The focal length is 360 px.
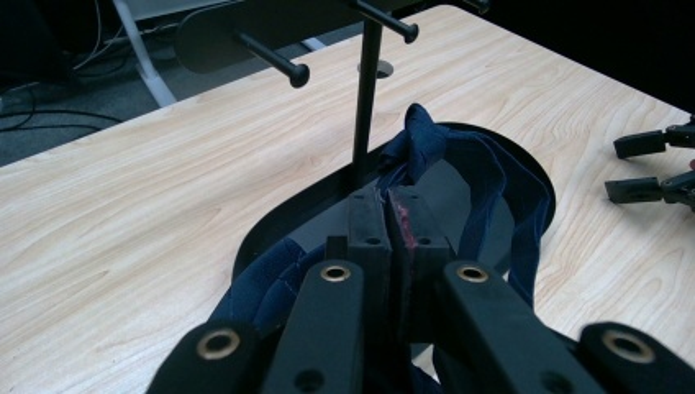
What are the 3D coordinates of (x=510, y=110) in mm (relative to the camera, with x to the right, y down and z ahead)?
(199, -106, 432)

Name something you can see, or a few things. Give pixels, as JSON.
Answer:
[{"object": "dark blue fabric band", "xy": [486, 168]}]

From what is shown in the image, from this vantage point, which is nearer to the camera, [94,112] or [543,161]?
[543,161]

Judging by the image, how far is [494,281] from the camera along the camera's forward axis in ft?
0.22

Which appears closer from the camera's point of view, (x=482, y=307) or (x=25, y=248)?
(x=482, y=307)

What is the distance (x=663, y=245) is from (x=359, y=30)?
1876mm

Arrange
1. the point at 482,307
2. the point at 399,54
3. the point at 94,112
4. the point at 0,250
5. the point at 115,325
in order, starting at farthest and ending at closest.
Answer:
the point at 94,112
the point at 399,54
the point at 0,250
the point at 115,325
the point at 482,307

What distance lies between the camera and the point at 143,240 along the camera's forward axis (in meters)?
0.30

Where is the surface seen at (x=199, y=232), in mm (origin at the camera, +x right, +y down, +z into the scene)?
(-129, 30, 307)

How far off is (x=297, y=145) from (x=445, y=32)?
338mm

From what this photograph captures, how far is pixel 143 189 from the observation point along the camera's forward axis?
33.4cm

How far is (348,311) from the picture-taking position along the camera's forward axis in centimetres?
6.1

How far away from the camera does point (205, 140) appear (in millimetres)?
379

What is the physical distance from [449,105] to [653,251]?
24.8 centimetres

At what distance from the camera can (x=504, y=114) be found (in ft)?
1.41

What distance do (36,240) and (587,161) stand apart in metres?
0.53

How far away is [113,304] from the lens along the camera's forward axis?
0.26 m

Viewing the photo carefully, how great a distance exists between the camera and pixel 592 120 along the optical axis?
0.43m
